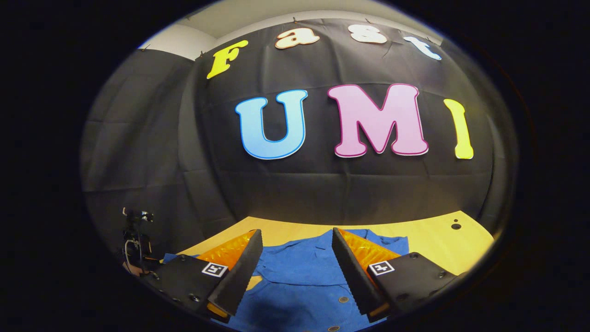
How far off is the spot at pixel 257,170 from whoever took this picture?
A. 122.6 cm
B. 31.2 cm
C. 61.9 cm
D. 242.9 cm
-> C. 61.9 cm
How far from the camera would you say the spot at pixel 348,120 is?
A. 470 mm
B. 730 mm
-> A. 470 mm
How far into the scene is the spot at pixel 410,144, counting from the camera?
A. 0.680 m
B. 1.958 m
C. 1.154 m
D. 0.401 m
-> D. 0.401 m
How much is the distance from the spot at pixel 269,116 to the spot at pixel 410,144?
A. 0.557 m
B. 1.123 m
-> A. 0.557 m
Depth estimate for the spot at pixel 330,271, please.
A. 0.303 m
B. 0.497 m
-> A. 0.303 m
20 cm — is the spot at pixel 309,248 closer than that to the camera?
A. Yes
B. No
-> B. No
